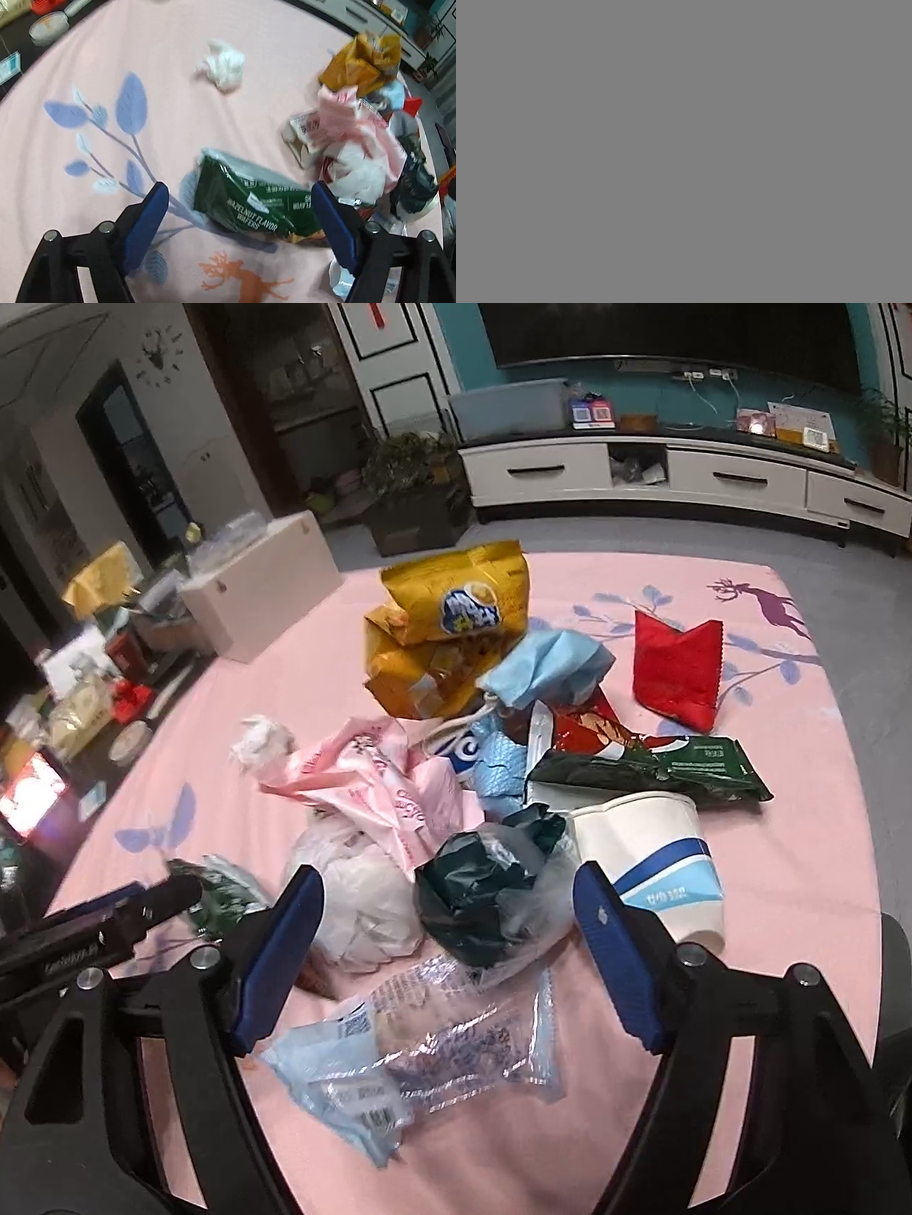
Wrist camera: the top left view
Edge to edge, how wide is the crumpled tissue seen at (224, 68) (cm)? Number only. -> 4.2
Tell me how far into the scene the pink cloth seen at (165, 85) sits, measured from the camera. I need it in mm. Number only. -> 208
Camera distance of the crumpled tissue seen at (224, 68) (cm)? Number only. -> 20.7
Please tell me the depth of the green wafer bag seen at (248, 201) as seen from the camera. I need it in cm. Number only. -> 12.3
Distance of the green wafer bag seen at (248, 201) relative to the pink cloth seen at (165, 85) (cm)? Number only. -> 14.7
